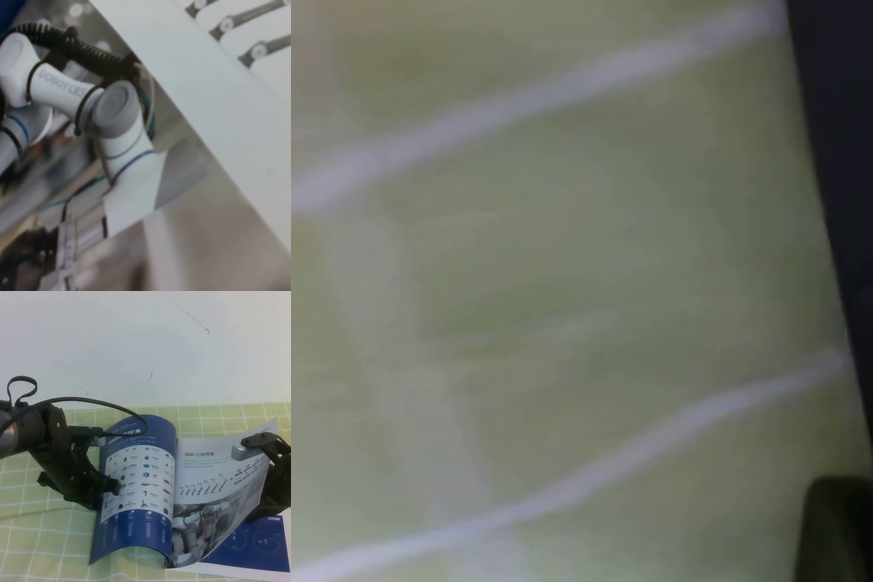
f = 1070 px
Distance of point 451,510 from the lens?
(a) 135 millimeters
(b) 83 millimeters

(a)

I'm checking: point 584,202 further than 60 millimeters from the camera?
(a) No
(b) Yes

(b)

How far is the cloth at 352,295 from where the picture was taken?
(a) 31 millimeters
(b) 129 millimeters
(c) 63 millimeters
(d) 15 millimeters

(b)

